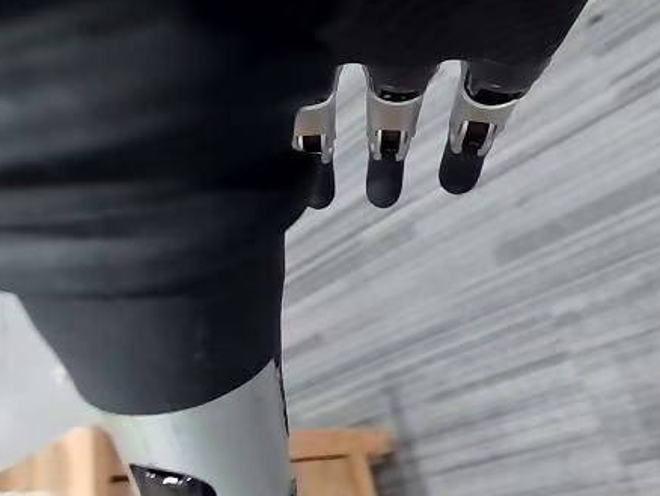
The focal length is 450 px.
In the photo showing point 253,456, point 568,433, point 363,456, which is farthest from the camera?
point 363,456

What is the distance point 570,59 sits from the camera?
1.995ft

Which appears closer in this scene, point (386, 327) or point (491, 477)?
point (491, 477)

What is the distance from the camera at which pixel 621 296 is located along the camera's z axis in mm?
485

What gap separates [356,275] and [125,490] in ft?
1.510

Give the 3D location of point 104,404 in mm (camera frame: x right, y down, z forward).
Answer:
(-36, 25, 72)

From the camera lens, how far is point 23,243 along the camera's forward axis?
0.056 meters

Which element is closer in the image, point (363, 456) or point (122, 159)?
point (122, 159)

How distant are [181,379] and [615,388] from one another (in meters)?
0.529

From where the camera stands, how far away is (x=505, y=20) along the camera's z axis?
0.227 ft

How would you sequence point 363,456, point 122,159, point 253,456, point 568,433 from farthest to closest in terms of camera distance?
point 363,456, point 568,433, point 253,456, point 122,159

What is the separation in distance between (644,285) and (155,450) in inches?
21.43

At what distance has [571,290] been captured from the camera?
1.696ft

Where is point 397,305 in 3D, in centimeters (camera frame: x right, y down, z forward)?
(9.9, 8.4, 65.7)

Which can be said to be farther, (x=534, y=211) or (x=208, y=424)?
(x=534, y=211)

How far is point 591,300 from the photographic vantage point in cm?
50.1

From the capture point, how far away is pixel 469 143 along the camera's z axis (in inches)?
5.76

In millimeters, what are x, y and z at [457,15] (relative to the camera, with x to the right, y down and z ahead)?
(17, -31, 65)

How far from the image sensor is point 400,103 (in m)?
0.133

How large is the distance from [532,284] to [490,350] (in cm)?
9.7

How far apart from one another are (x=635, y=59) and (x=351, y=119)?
1.385ft

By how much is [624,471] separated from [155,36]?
561 millimetres

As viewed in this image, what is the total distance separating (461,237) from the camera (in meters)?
0.625
